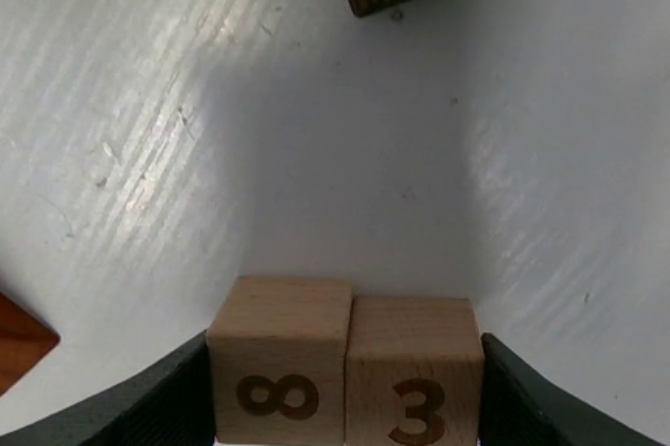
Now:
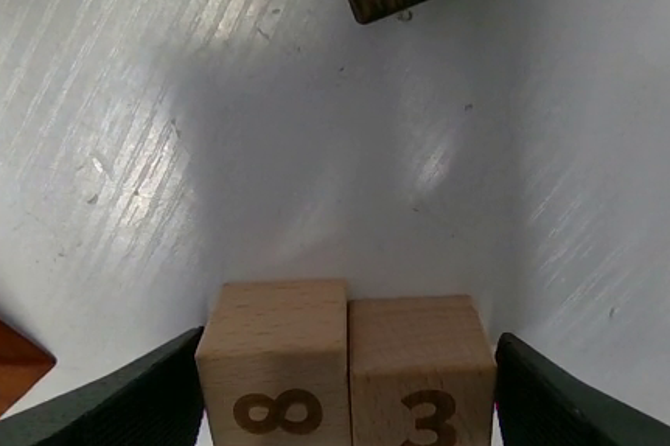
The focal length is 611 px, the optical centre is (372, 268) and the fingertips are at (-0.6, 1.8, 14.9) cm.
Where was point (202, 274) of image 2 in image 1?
[203, 256]
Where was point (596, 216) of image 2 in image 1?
[571, 206]
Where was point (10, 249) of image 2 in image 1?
[20, 229]
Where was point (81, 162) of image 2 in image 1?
[92, 146]
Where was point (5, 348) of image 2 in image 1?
[12, 324]
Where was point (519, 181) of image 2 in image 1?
[501, 171]
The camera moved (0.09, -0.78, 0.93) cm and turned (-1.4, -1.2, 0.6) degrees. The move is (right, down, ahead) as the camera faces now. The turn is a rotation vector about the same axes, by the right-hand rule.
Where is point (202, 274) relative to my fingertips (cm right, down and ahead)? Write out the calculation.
In image 1: (203, 256)
Lens distortion: small
Without the rotation = (203, 256) rotated by (1.4, 1.2, -0.6) degrees = (216, 243)
Parallax in y = 243 - 274 = -31 px
Pixels from centre = 243 - 268 = -25 px
Depth = (focal length × move down - pixels from centre × move ahead) / parallax = (611 × (-0.78) - (-25) × 0.93) / (-31) = (-476.58 - (-23.25)) / (-31) = -453.33 / (-31) = 14.6 cm
Right of the camera = (x - centre x) × depth / focal length = (202 - 372) × 14.6 / 611 = -4.1 cm
Down from the camera = (y - centre y) × depth / focal length = (274 - 268) × 14.6 / 611 = 0.1 cm
From the fingertips = (right, down, depth) - fingertips = (-4.1, 0.1, 14.6) - (-0.6, 1.8, 14.9) = (-3.5, -1.7, -0.3) cm
Would the fingertips close on that exact spot? maybe
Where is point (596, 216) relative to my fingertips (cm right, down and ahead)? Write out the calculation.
In image 1: (571, 206)
Lens distortion: small
Without the rotation = (571, 206) rotated by (1.4, 1.2, -0.6) degrees = (585, 188)
Parallax in y = 188 - 216 = -28 px
Pixels from centre = 188 - 268 = -80 px
Depth = (focal length × move down - pixels from centre × move ahead) / parallax = (611 × (-0.78) - (-80) × 0.93) / (-28) = (-476.58 - (-74.4)) / (-28) = -402.18 / (-28) = 14.4 cm
Right of the camera = (x - centre x) × depth / focal length = (596 - 372) × 14.4 / 611 = 5.3 cm
Down from the camera = (y - centre y) × depth / focal length = (216 - 268) × 14.4 / 611 = -1.2 cm
From the fingertips = (right, down, depth) - fingertips = (5.3, -1.2, 14.4) - (-0.6, 1.8, 14.9) = (5.9, -3.0, -0.5) cm
Would the fingertips close on that exact spot? no
